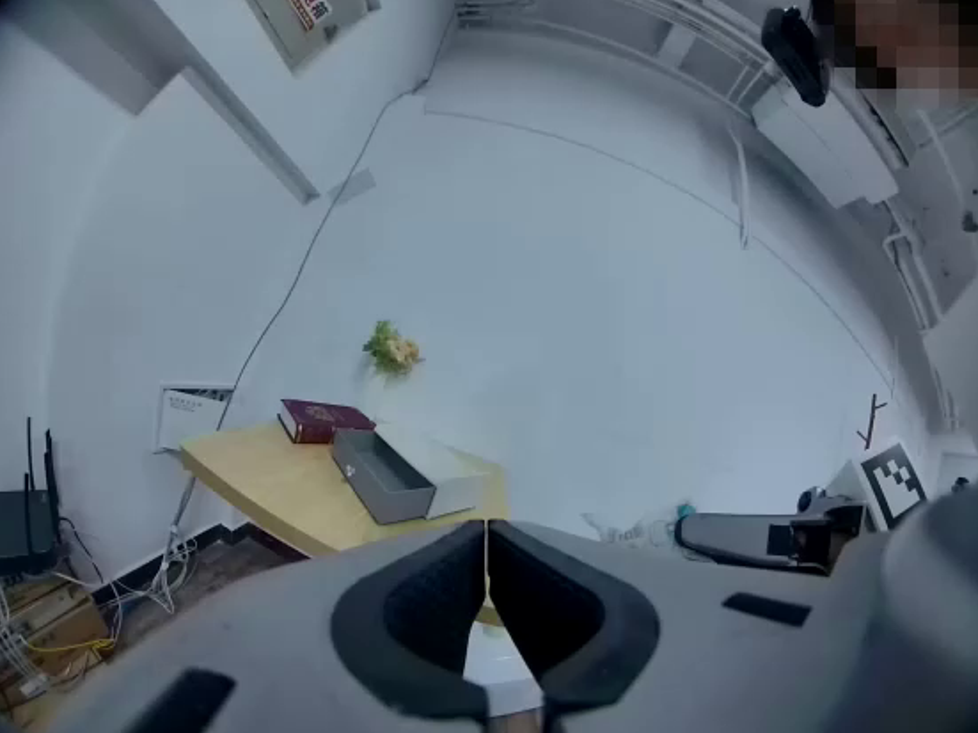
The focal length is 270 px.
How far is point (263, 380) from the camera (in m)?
0.861
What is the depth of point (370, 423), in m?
0.656
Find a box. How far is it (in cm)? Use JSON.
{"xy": [402, 476], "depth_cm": 53.4}
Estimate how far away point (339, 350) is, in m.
0.868
